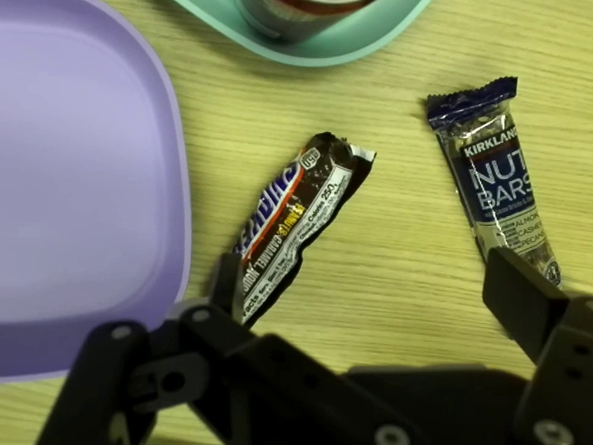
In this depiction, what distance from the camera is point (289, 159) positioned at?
0.24 meters

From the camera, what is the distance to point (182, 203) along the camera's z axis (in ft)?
0.73

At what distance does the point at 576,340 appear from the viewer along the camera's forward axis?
100 millimetres

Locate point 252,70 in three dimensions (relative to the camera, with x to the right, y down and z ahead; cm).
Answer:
(-2.2, -7.7, 22.7)

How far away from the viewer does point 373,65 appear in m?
0.24

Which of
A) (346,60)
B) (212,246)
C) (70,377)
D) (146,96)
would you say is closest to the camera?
(70,377)

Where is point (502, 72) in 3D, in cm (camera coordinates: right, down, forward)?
(11.0, -8.0, 24.7)

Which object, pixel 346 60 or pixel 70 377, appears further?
pixel 346 60

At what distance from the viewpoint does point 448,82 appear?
244 millimetres

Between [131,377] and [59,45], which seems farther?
[59,45]

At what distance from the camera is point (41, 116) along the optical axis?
0.22m

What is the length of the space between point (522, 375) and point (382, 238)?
0.14 metres

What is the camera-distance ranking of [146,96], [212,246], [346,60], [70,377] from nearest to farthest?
[70,377]
[346,60]
[146,96]
[212,246]

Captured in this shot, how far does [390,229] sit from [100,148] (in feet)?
0.53

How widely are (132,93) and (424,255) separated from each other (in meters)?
0.18

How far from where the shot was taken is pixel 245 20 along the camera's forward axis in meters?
0.21

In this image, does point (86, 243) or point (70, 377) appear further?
point (86, 243)

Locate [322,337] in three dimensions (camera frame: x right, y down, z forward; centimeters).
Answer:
(1.5, 6.8, 26.9)

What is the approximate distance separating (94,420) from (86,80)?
0.596 feet

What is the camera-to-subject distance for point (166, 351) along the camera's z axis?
0.11 m

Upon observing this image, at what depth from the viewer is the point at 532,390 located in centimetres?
8.2

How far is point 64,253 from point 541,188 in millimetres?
268

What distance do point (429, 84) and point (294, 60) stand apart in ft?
0.26
